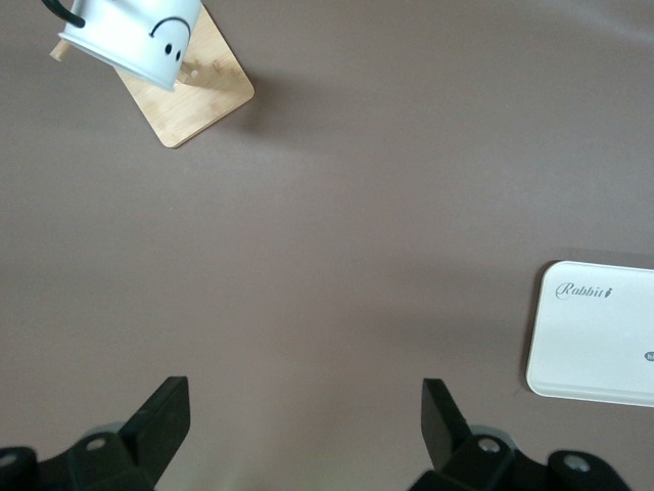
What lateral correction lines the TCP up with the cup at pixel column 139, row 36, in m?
About 0.144 m left.
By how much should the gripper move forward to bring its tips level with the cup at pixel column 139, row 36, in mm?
172 mm.
